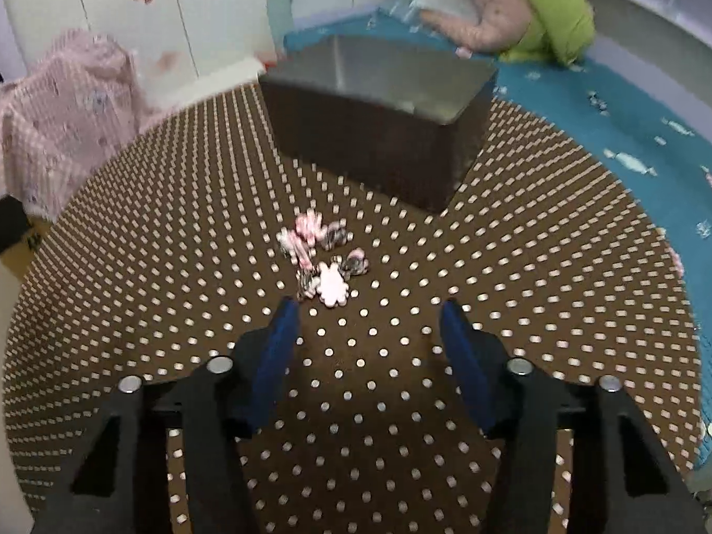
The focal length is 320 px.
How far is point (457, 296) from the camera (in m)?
0.163
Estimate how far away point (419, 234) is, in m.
0.190
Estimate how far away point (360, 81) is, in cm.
26.8
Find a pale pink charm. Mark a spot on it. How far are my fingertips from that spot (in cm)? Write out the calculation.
Where the fingertips would meet: pixel (370, 311), depth ≈ 12.9 cm
Pale pink charm: pixel (332, 289), depth ≈ 16.4 cm
Ahead = object depth - fingertip depth = 16.4 - 12.9 = 3.5 cm
Right of the fingertips ≈ -1.9 cm
Down from the fingertips ≈ -0.2 cm
Distance = sqrt(ahead^2 + right^2 + down^2) = sqrt(3.5^2 + (-1.9)^2 + (-0.2)^2) = 4.0 cm
